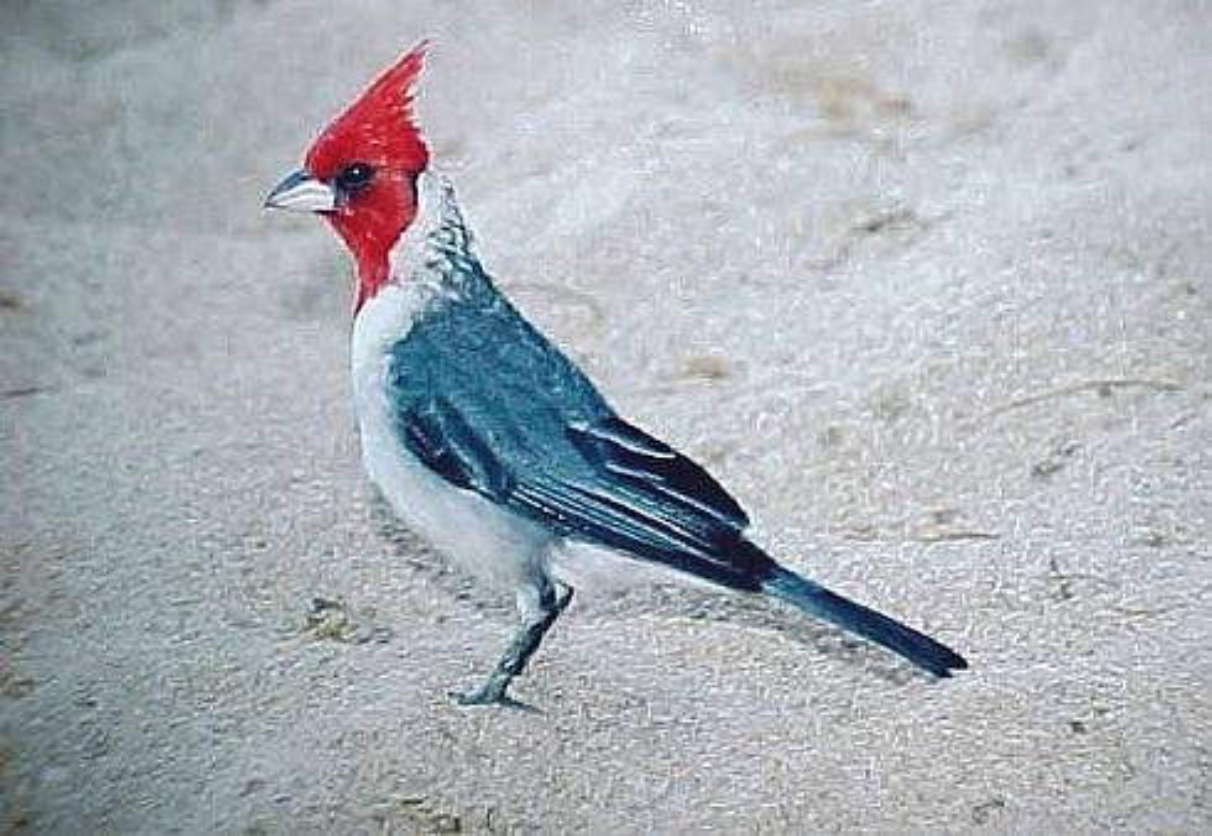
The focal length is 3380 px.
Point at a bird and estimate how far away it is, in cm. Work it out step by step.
Location: (513, 409)
Edge pixels: (300, 171), (938, 676)
Span in pixels = sqrt((938 - 300)^2 + (676 - 171)^2) = 814 px
Actual span ≈ 17.0 cm
Depth = focal length * actual span / span in pixels = 3380 * 17.0 / 814 = 70.6 cm
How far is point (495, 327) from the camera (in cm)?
71.7
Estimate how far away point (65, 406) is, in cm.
82.3
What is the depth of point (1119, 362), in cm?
82.5
